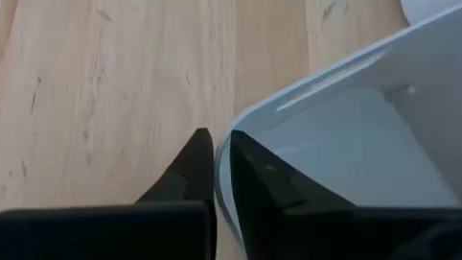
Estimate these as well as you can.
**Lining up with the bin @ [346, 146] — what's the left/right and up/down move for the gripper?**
2.9in to the right and 1.4in down

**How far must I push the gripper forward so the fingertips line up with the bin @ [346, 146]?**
Approx. 2.2in

